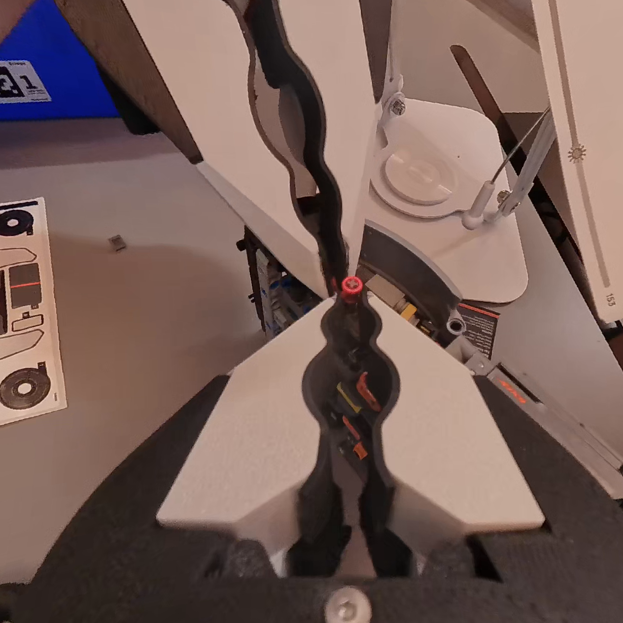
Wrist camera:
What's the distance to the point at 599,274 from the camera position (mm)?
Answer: 145
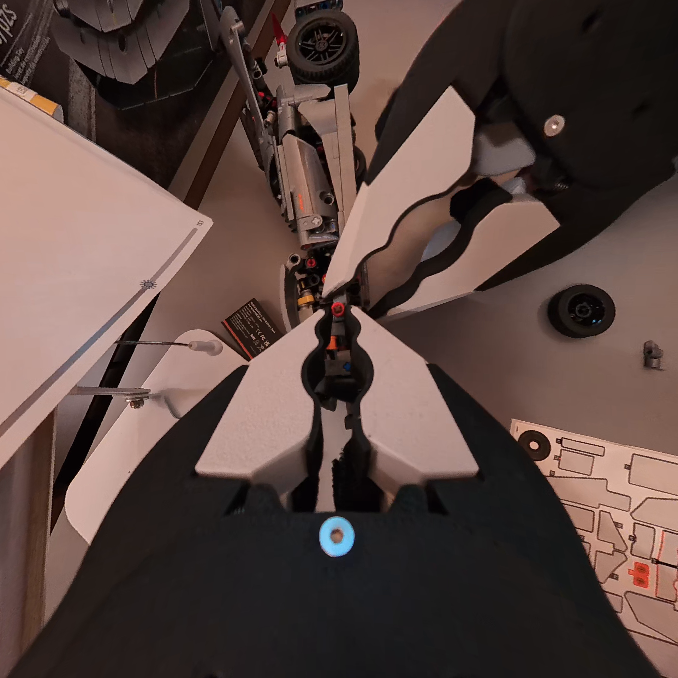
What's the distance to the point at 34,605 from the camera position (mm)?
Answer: 112
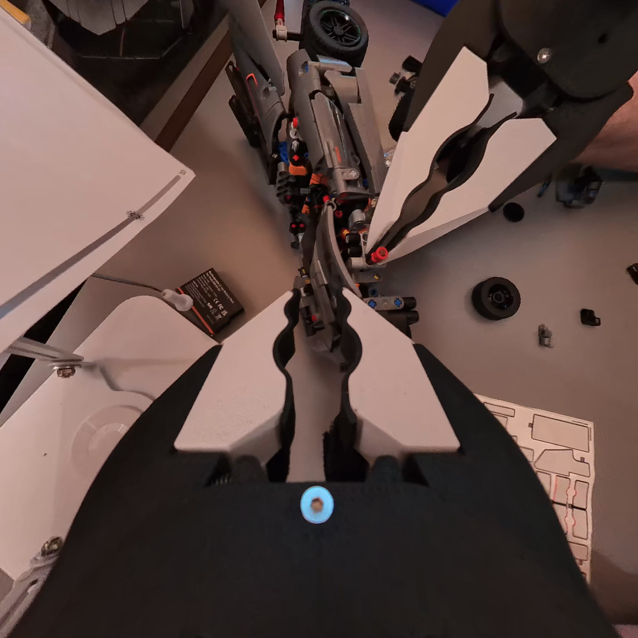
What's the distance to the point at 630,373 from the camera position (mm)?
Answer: 276
